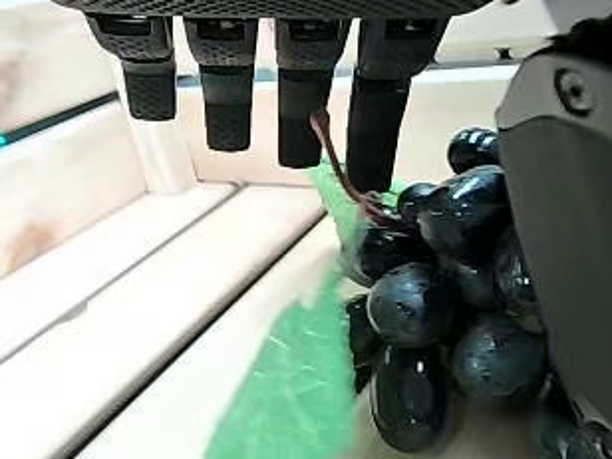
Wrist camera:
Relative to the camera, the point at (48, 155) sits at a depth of 12.1 in.
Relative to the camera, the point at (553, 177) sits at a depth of 2.9 in.
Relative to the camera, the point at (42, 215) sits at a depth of 12.2 in.
